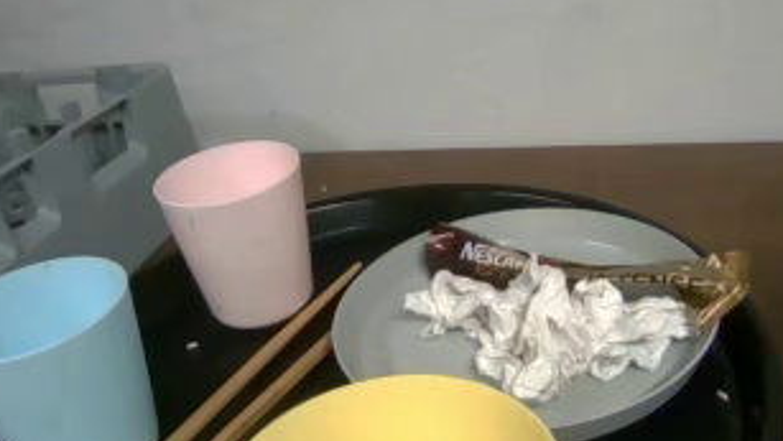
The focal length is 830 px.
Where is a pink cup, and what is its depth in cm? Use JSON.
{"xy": [263, 220], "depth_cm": 41.7}
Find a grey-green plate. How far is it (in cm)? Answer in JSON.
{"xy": [587, 238], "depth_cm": 46.6}
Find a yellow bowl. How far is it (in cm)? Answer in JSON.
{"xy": [445, 432], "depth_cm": 32.3}
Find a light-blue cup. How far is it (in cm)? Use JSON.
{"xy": [16, 368], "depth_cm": 30.5}
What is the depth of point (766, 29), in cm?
56.0
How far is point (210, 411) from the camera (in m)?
0.389
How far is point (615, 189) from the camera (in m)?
0.560
